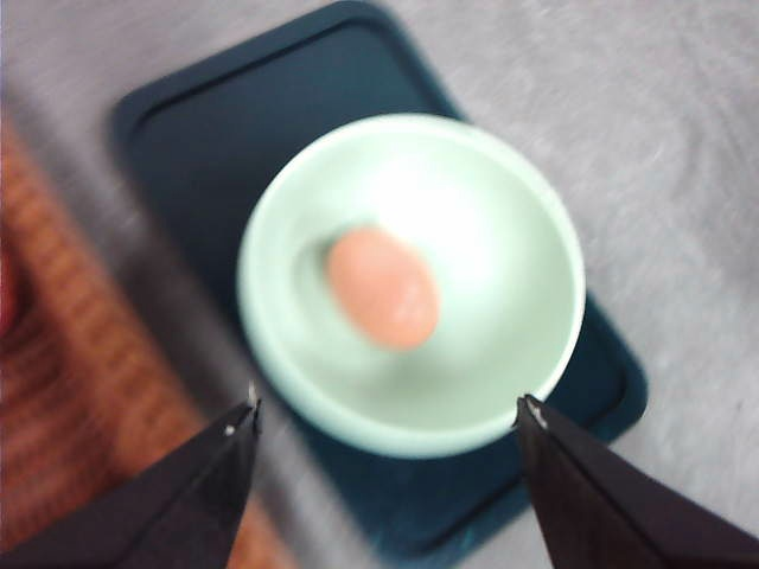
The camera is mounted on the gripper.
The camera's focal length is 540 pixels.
**For a two-finger grasp, how wide is the egg at pixel column 381, row 281 in centimeters?**
6 cm

**Tell me how far into the scene the green bowl sits, measured from the camera. Give it in centimeters.**
26 cm

